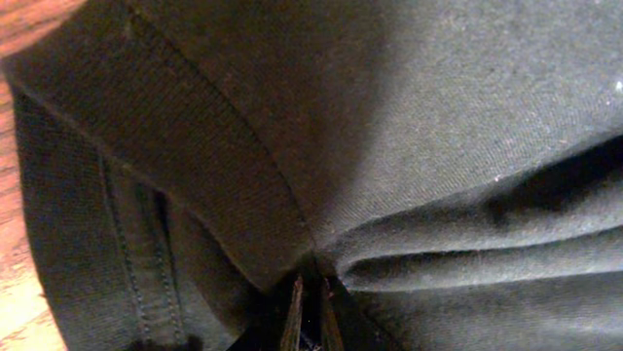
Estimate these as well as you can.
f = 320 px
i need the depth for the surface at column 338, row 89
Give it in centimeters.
8.0 centimetres
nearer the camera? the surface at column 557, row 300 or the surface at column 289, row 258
the surface at column 289, row 258
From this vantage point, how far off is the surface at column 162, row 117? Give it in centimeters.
7.6 centimetres
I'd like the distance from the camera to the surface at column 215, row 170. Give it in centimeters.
8.2 centimetres
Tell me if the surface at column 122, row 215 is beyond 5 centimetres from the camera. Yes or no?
yes
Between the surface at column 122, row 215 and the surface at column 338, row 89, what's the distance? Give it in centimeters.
6.5 centimetres
